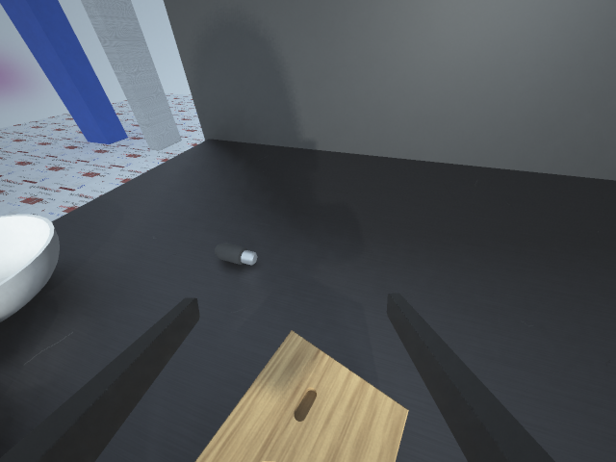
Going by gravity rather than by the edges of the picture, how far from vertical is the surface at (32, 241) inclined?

35°

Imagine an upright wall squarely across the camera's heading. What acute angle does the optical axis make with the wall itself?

50°

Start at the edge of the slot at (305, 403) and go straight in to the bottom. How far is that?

0.5 cm

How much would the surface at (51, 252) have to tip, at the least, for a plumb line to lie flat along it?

19°

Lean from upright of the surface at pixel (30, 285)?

28°

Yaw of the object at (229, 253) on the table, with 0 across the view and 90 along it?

18°

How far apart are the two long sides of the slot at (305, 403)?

0.6 cm

